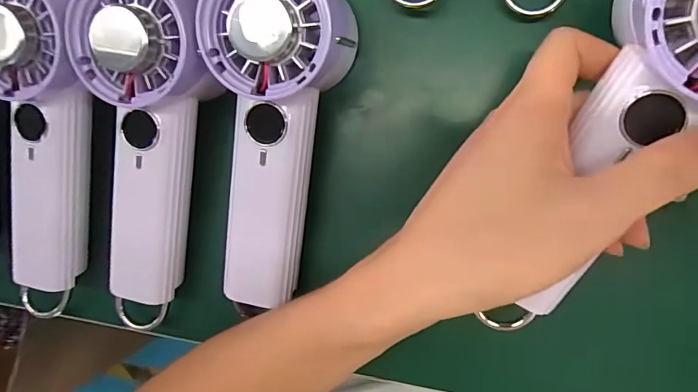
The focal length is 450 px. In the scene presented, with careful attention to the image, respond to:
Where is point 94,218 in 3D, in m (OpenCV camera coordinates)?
(-0.156, 0.013, 0.285)

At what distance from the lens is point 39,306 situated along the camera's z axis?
0.990ft

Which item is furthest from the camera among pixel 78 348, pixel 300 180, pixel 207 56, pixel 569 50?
pixel 78 348

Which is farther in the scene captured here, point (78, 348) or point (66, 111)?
point (78, 348)

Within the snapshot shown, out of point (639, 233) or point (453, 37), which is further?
point (453, 37)

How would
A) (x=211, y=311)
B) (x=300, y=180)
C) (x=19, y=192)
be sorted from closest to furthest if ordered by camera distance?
(x=300, y=180) → (x=19, y=192) → (x=211, y=311)

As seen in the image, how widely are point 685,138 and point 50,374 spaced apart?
2.816ft

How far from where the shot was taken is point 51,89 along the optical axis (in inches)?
9.05

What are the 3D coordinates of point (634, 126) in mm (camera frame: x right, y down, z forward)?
(107, -26, 166)

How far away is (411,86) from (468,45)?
0.038 metres

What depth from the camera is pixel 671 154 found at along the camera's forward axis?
14.8 centimetres

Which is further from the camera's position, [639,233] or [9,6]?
[9,6]

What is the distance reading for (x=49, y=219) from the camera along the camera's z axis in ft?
0.906

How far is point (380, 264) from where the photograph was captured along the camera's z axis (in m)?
0.186

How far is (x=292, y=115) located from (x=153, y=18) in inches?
3.02

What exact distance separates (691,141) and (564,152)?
0.040m

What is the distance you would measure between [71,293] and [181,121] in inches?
5.28

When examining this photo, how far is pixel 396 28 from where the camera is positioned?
0.244m

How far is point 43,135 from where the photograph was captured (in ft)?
0.799

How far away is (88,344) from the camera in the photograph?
2.559 ft

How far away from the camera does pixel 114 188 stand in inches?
9.93

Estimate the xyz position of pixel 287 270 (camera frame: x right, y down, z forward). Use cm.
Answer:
(-3.2, 3.9, 24.5)

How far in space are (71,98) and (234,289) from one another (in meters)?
0.136
